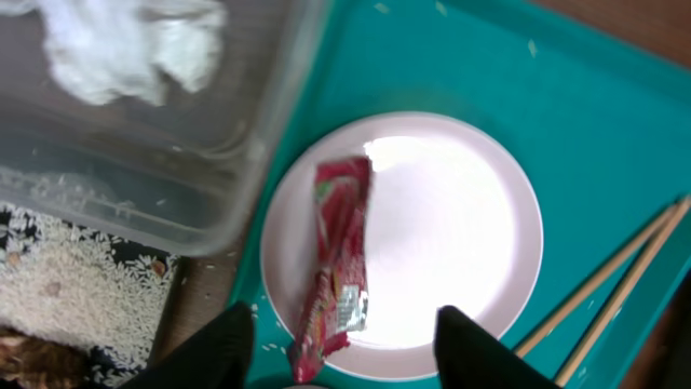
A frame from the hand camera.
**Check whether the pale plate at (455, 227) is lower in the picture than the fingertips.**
Nope.

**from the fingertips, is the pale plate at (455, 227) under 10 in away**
Yep.

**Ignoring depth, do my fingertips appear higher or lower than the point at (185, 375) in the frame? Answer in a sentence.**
In the frame, the fingertips appear higher than the point at (185, 375).

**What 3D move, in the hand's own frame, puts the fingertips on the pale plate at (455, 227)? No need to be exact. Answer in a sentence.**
In the end effector's own frame, reaching the pale plate at (455, 227) takes a move of 0.08 m right, 0.06 m down and 0.14 m forward.

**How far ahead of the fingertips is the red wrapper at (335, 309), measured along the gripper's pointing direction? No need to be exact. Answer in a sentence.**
The gripper's remaining advance to be level with the red wrapper at (335, 309) is 0.11 m.

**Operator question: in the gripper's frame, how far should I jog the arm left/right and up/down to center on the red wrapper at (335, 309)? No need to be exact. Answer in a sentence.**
The in-plane displacement from the gripper axis to the red wrapper at (335, 309) amounts to 0.01 m left and 0.10 m down.

